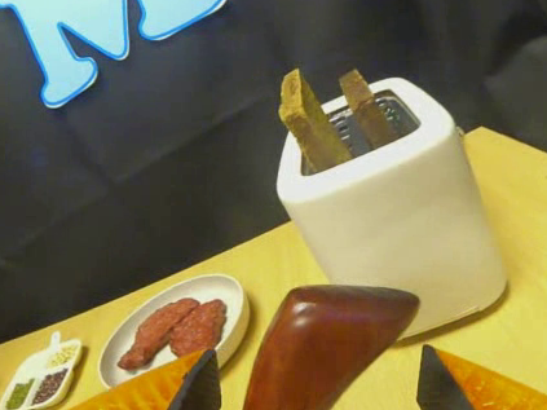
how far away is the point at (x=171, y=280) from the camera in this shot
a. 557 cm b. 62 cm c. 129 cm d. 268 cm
b
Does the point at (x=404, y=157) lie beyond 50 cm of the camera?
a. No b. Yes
a
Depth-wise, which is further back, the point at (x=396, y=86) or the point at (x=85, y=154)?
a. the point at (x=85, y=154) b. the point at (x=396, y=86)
a
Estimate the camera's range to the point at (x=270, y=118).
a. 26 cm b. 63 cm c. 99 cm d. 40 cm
b
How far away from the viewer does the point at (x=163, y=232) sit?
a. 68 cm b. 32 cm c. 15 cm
a
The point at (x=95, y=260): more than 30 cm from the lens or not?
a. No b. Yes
b
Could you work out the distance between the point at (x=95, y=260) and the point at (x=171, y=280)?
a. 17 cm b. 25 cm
a
